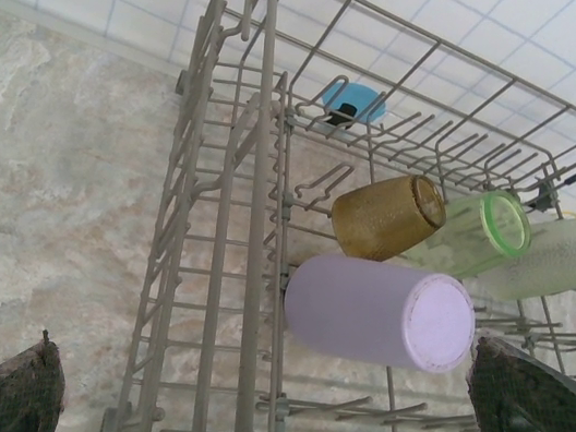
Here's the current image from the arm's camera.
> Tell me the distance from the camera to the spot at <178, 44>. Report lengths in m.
0.489
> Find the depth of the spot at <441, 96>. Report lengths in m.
0.547
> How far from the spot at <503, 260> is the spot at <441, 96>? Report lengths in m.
0.244
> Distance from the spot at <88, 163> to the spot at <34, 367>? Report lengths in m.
0.333
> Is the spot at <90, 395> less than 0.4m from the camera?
Yes
